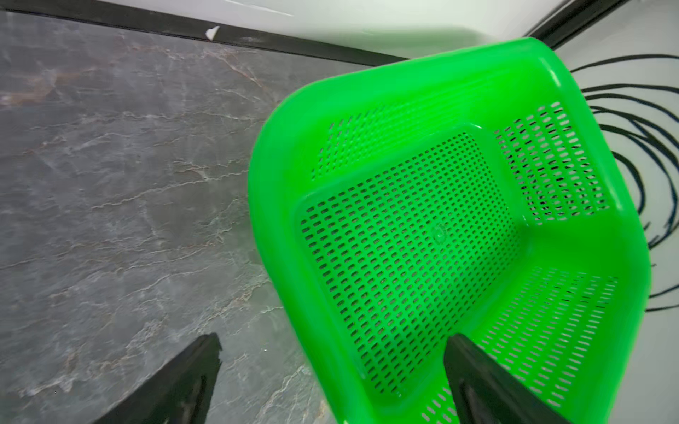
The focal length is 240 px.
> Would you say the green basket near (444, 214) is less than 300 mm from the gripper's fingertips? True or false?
True.
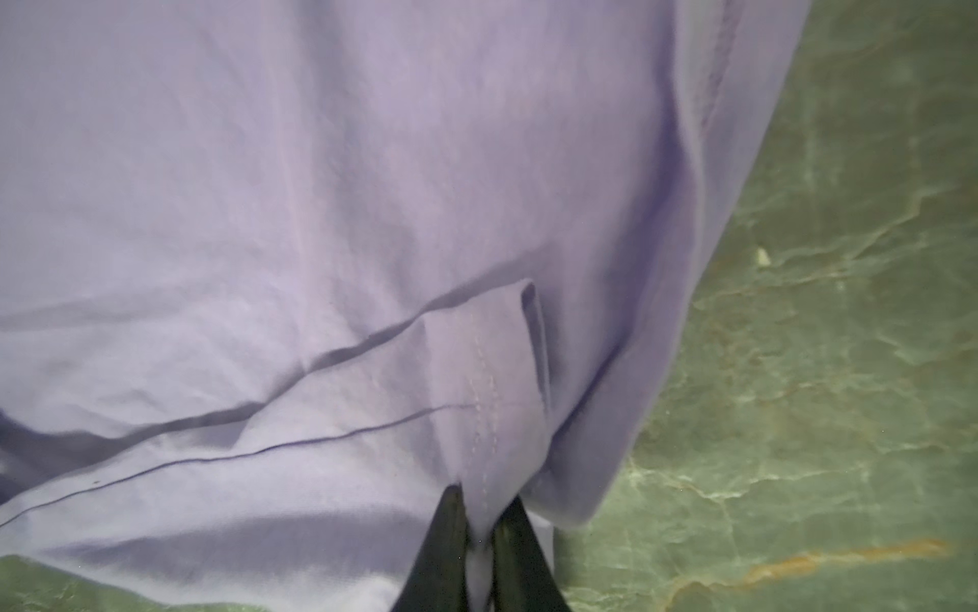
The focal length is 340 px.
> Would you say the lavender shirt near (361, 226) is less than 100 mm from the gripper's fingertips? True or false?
True.
